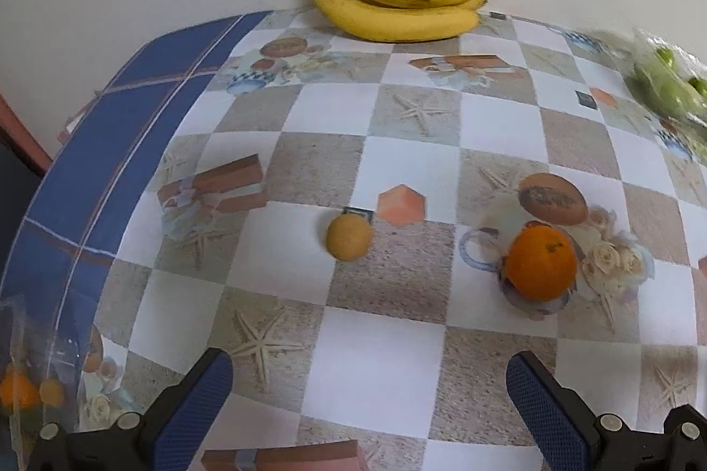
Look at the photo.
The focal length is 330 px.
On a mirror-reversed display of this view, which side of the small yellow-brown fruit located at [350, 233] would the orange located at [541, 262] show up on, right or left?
Left

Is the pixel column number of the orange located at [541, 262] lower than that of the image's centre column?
No

